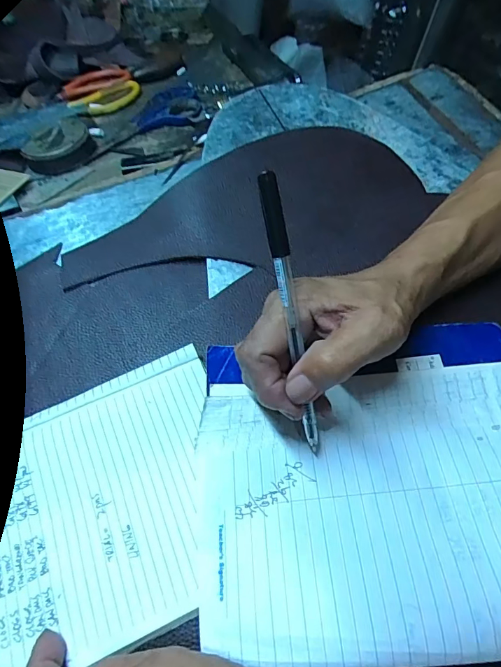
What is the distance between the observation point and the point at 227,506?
9.30 inches

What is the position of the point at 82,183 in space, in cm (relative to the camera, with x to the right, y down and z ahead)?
(-18.5, -16.5, 45.8)

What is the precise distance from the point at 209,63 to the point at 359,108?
266 mm

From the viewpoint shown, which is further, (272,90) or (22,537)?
(272,90)

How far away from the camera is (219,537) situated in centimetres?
22.8

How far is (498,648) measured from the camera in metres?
0.193

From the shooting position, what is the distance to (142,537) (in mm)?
240

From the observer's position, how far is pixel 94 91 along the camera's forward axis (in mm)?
547

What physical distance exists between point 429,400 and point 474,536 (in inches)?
3.19

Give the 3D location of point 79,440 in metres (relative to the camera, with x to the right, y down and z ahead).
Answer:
(-0.110, 0.069, 0.268)

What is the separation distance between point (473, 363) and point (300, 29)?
1.766 meters

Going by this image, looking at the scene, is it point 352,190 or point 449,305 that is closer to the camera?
point 449,305

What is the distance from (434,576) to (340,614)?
0.051 metres

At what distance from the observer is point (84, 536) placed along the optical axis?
0.791ft

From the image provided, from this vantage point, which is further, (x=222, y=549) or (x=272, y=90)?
(x=272, y=90)

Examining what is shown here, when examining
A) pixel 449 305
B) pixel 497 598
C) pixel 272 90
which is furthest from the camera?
pixel 272 90

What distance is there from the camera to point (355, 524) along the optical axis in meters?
0.225

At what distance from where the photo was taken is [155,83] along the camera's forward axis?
54.8 cm

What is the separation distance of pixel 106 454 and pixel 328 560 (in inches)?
5.74

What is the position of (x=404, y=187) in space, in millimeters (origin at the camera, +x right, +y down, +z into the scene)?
(140, -132, 377)

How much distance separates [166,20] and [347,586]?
850mm

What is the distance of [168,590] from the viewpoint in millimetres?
223

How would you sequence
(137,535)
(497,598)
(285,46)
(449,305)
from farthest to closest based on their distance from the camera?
(285,46)
(449,305)
(137,535)
(497,598)
